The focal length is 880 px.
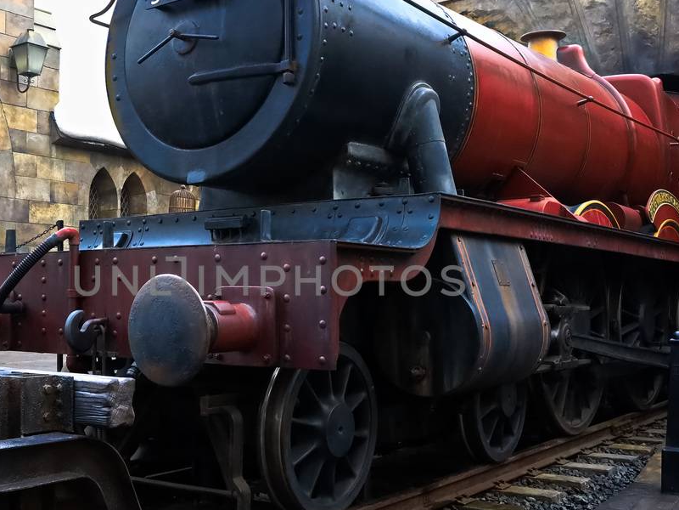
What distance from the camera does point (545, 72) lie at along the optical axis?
20.0ft

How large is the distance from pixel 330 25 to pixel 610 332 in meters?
3.65

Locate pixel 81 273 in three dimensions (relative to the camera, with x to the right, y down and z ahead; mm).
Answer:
(-1211, 86, 4065)

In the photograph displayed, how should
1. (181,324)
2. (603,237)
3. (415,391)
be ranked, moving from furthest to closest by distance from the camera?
(603,237) > (415,391) > (181,324)

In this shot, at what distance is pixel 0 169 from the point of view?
10114 mm

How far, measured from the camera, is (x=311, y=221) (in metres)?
4.15

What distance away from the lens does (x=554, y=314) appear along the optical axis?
5.46 m

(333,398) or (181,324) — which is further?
(333,398)

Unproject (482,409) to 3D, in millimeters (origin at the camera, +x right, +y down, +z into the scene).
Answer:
(831, 904, 5238)

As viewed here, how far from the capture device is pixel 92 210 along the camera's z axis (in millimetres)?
11581

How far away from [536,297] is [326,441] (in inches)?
58.0

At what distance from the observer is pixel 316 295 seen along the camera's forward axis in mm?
3345

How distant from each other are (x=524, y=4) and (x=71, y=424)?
11025 millimetres

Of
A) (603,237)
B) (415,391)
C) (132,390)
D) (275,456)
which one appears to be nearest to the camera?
(132,390)

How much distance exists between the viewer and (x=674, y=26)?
37.6ft

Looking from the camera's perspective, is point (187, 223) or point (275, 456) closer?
point (275, 456)

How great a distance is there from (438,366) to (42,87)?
797cm

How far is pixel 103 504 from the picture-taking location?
278 centimetres

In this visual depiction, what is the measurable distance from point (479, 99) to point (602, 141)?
6.18ft

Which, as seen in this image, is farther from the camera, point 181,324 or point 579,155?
point 579,155

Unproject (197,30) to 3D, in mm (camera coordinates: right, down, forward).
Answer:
(-692, -1087, 4267)

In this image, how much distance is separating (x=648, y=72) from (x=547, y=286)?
695 centimetres

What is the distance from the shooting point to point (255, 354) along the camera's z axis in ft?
11.3
